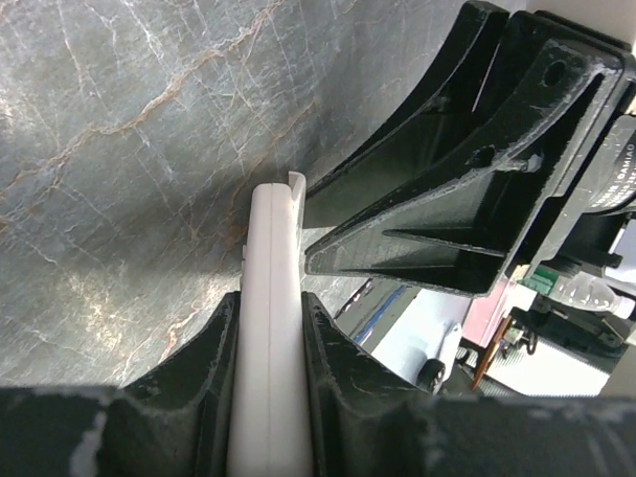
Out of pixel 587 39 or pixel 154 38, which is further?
pixel 587 39

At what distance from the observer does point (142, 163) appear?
0.134 m

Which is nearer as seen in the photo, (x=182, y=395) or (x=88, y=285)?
(x=182, y=395)

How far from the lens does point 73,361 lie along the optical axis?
14.2 centimetres

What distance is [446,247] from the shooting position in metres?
0.202

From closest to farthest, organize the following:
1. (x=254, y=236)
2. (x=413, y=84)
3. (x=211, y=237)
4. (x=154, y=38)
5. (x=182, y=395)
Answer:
(x=182, y=395) < (x=154, y=38) < (x=254, y=236) < (x=211, y=237) < (x=413, y=84)

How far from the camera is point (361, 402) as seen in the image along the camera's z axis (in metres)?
0.066

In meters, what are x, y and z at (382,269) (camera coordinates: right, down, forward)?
(0.027, 0.013, 0.200)

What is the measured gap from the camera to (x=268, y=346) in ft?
0.333

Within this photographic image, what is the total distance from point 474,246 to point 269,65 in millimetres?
108

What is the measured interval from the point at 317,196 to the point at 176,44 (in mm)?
99

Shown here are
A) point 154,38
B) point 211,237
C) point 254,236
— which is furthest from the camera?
point 211,237

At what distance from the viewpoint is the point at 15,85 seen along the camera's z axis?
0.096m

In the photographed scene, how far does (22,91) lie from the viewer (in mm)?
97

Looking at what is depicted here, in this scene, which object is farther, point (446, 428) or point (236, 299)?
point (236, 299)

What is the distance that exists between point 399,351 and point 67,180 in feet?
1.642

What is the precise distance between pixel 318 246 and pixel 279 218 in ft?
0.114

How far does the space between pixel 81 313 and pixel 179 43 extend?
8.8 cm

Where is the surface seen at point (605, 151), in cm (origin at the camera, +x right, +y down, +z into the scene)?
(9.9, -3.0, 16.6)

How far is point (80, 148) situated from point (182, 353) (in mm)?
64

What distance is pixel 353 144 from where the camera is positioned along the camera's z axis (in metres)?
0.245

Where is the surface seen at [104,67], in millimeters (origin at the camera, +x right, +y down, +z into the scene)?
(-55, -44, 112)

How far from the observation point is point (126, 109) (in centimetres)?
12.2
